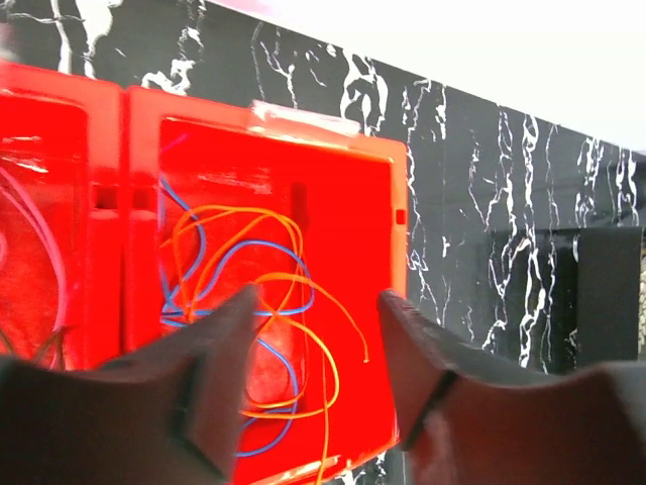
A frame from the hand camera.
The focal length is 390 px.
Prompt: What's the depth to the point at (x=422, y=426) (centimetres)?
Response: Its depth is about 8.6 cm.

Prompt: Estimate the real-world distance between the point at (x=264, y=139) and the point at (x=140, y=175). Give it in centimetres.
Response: It comes to 4.5 cm.

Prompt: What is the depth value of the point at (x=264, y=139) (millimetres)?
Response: The point at (x=264, y=139) sits about 143 mm away.

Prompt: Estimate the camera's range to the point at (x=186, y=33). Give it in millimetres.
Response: It's 205 mm away.

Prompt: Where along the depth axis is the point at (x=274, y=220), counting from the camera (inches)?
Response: 9.0 in.

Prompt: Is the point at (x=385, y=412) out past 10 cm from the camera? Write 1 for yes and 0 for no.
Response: 1

